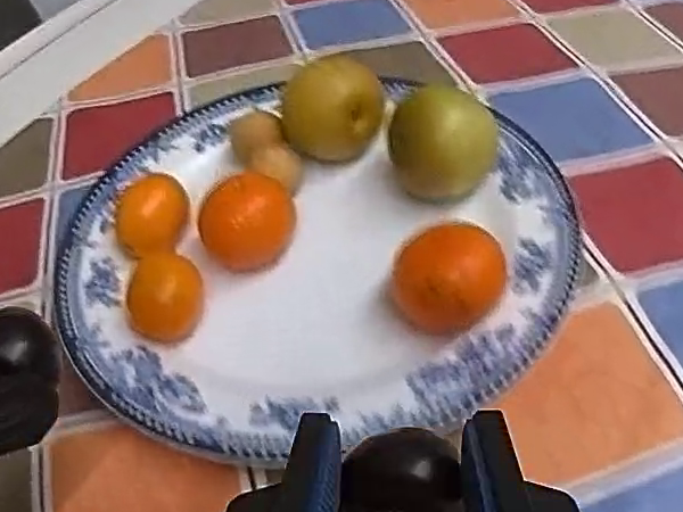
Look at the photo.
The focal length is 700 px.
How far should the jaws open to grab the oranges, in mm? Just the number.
43

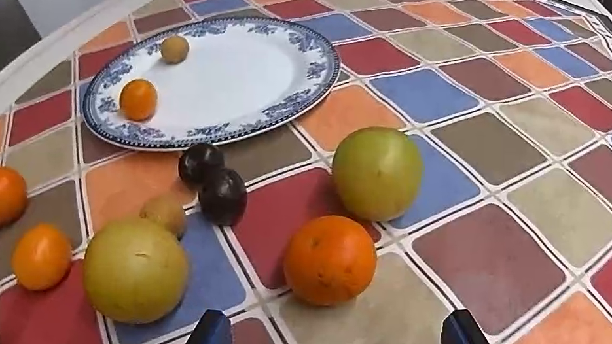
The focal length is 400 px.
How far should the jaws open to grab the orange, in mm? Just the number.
41

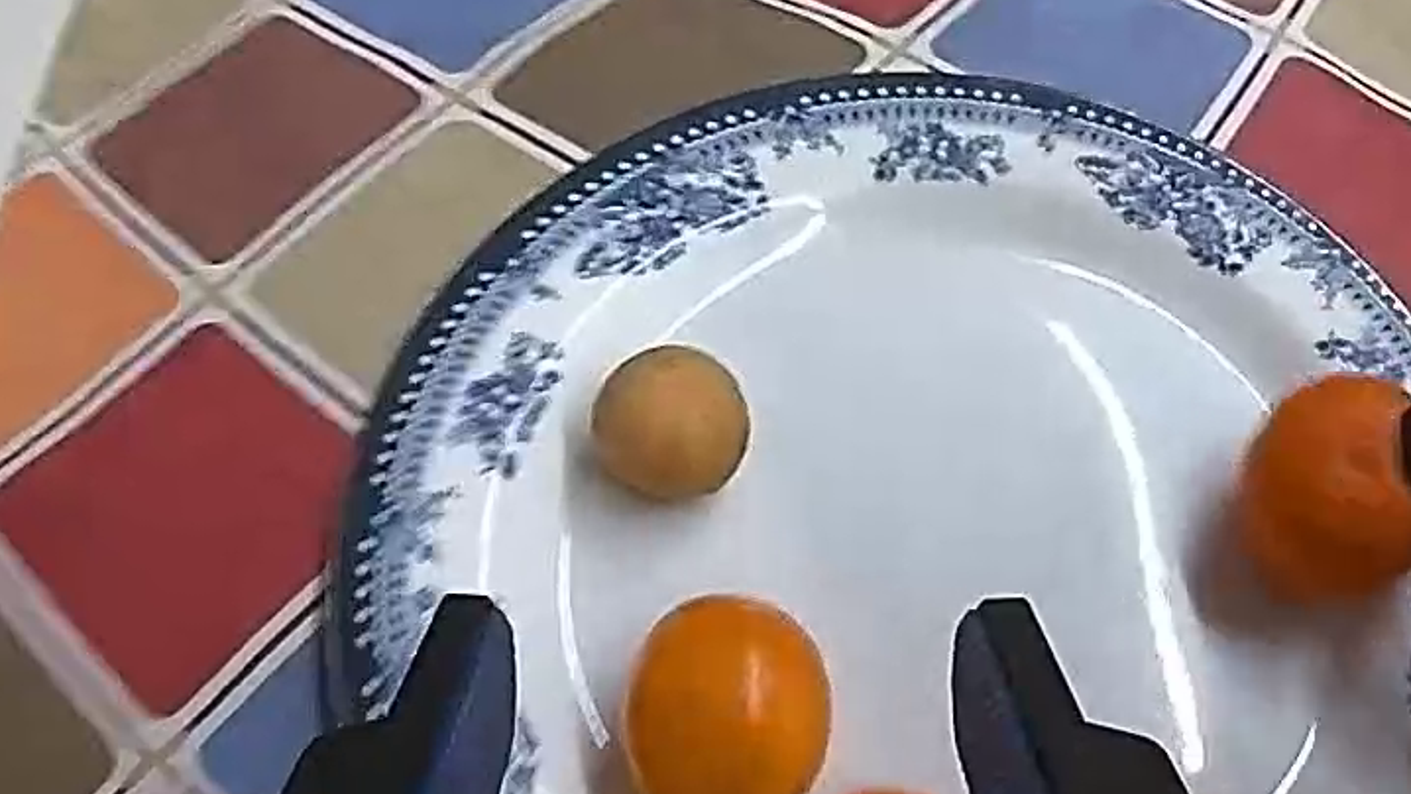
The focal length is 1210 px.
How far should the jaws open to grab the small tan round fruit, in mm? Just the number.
28

